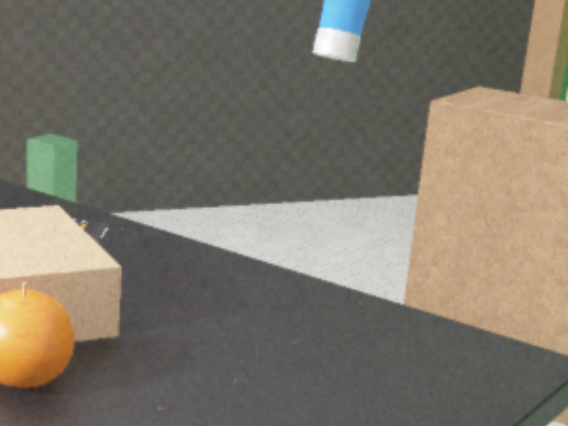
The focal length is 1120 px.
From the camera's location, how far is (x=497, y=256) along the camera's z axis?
106.17 inches

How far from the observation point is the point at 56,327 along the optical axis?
81.7 centimetres

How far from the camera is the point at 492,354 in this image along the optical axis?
992 millimetres

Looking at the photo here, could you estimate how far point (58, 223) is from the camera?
3.334ft

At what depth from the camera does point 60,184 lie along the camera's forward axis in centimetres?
286.2

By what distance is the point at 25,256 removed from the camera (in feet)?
3.04

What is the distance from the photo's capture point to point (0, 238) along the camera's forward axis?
963 millimetres

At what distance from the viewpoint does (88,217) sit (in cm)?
124.3
